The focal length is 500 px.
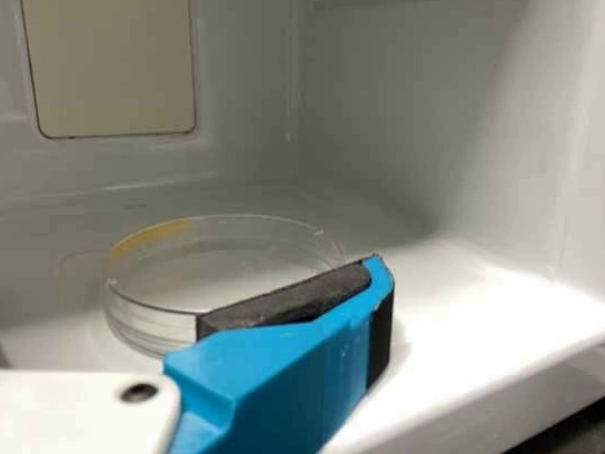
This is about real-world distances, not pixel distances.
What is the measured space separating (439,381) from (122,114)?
25.9 centimetres

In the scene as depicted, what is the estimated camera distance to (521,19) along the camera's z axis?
203mm

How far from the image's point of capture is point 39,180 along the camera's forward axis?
30.8 cm

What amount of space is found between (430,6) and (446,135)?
0.07 metres

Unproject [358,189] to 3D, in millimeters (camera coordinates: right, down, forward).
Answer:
(37, -24, 324)

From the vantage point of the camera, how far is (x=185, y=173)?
1.159ft

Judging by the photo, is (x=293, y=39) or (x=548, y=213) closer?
(x=548, y=213)

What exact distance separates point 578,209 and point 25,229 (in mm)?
273

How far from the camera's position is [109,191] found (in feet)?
1.08

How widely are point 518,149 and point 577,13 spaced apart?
56 mm

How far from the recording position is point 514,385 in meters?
0.16

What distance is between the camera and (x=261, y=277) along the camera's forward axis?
0.22 meters

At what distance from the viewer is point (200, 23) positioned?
0.33m

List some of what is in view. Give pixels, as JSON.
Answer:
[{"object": "clear petri dish", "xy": [218, 276]}]

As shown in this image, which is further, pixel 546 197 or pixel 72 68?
pixel 72 68

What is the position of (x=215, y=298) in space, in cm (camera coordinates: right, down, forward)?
(-3.5, 2.9, 20.2)

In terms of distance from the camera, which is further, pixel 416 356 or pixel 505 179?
pixel 505 179

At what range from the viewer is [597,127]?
18.3cm
